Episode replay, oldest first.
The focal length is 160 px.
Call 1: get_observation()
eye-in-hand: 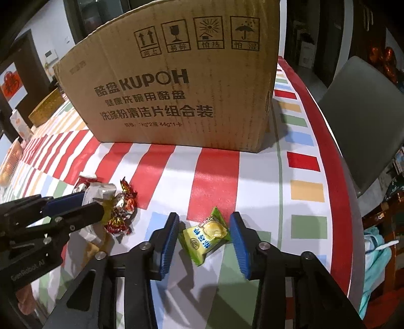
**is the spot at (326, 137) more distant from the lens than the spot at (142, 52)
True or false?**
true

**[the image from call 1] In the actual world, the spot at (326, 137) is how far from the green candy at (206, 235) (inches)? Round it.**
8 inches

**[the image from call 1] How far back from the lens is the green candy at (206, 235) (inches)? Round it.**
4 inches

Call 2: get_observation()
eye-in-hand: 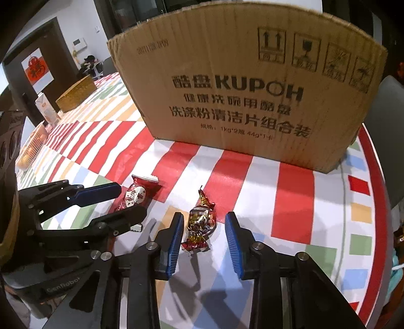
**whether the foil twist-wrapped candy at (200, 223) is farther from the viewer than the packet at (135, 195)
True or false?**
false

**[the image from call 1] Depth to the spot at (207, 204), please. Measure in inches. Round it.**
5 inches

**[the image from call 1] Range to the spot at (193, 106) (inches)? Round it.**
5 inches

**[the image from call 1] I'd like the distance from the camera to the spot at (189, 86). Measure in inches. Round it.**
4 inches

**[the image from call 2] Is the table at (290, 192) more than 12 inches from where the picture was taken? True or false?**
false

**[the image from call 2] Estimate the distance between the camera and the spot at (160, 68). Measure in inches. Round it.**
4 inches

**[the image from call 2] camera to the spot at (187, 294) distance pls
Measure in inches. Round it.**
4 inches

